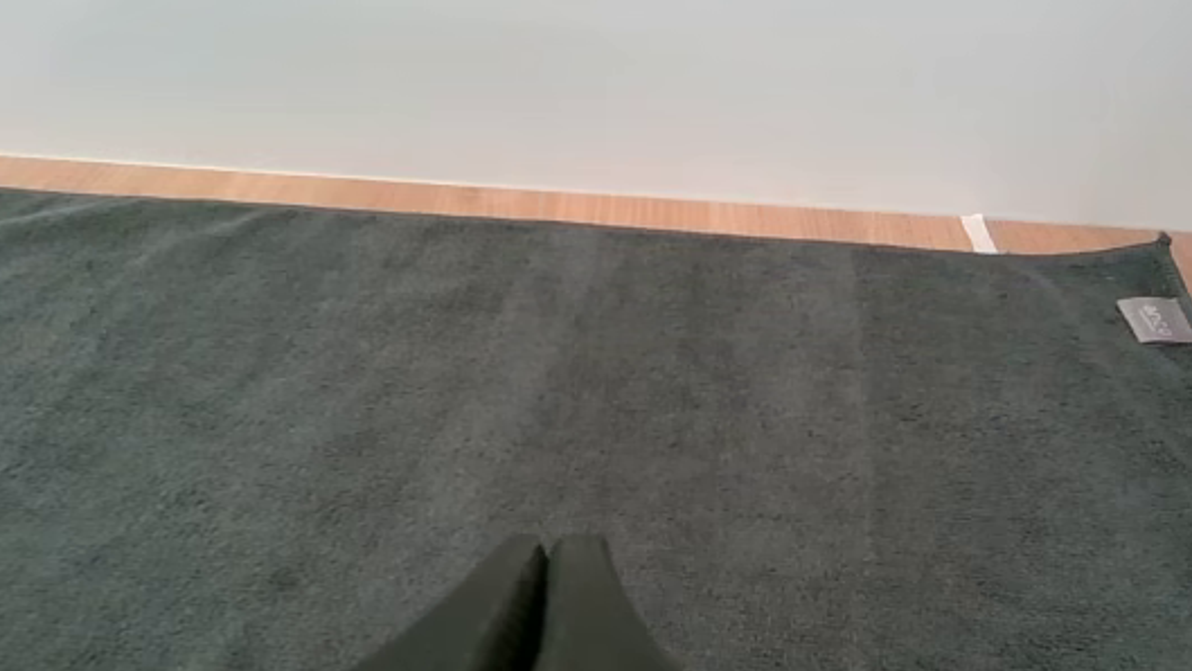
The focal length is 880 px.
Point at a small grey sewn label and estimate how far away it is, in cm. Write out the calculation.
Position in the image: (1154, 318)
Endpoints: (1125, 320), (1188, 320)
Size in pixels = 1188 - 1125 = 63 px
Actual size ≈ 3.0 cm
Distance = focal length * actual size / size in pixels = 880 * 3.0 / 63 = 41.9 cm
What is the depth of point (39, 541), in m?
0.27
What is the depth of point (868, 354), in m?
0.37
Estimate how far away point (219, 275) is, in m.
0.39
